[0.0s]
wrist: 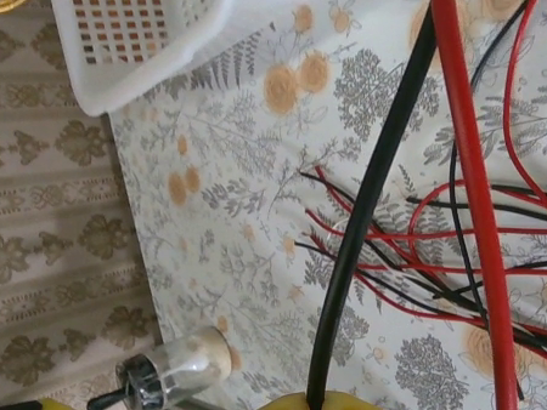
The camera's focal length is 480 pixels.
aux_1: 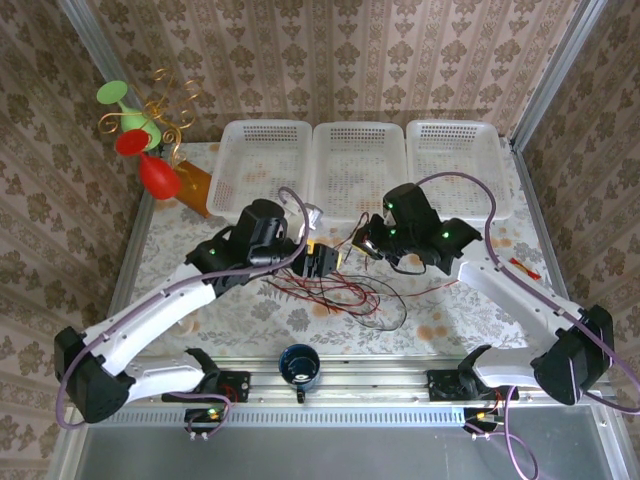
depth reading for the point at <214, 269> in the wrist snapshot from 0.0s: 523 mm
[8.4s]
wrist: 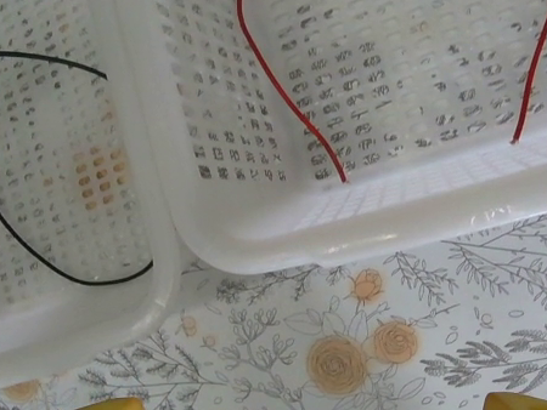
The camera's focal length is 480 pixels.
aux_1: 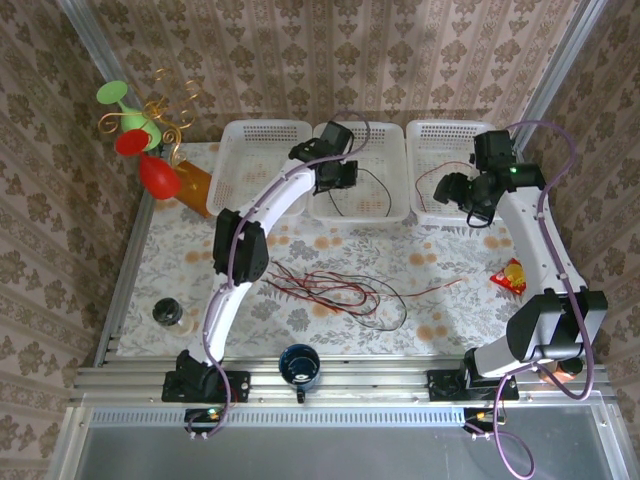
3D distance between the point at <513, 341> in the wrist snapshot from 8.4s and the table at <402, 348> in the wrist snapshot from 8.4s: 65 mm
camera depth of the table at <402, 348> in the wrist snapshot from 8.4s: 283 mm
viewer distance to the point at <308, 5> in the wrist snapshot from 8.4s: 308 mm
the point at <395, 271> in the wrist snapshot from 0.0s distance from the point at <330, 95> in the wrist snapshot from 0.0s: 136 mm
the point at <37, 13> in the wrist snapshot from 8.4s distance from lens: 379 mm
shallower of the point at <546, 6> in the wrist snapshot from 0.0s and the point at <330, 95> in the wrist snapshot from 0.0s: the point at <546, 6> in the wrist snapshot from 0.0s
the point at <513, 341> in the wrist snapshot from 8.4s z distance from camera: 262 mm
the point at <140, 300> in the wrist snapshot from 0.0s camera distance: 744 mm
